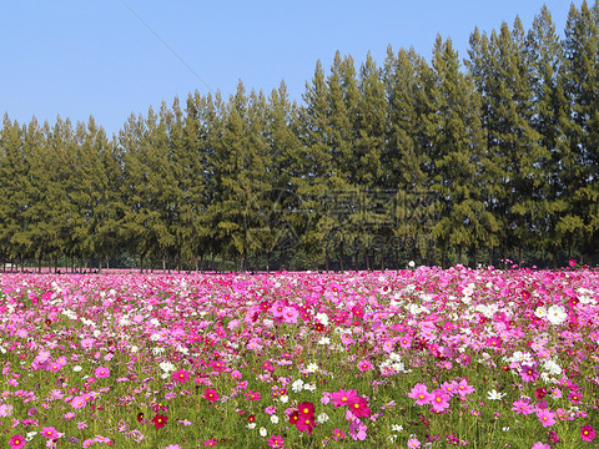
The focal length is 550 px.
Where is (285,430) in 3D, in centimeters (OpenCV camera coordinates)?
(-10, 149, 397)

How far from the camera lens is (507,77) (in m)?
33.5

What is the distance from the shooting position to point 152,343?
5529 millimetres

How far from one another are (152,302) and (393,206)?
28.2 metres

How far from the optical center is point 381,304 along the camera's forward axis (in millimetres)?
6169

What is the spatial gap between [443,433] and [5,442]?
11.4 ft

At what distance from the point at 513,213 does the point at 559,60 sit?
10351mm

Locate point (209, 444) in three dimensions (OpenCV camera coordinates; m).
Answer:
(-0.57, 1.41, 3.55)

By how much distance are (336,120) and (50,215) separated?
28.3m

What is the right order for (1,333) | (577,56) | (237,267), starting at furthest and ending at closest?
(237,267) → (577,56) → (1,333)

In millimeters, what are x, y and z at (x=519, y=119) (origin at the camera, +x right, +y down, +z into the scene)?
(13626, -6522, 32735)

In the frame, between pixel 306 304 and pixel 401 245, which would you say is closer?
pixel 306 304

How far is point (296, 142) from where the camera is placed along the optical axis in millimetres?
39884

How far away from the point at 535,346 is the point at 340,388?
5.30ft

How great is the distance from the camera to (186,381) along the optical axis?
181 inches

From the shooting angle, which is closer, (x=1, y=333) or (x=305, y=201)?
(x=1, y=333)

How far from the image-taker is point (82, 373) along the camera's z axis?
19.6 feet

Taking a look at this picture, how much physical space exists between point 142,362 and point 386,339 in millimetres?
2281

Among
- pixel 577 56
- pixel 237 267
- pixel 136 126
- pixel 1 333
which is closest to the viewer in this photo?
pixel 1 333

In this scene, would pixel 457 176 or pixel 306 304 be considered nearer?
pixel 306 304

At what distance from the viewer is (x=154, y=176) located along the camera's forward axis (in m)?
44.7

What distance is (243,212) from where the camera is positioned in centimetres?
4034

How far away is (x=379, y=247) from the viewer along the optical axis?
117ft
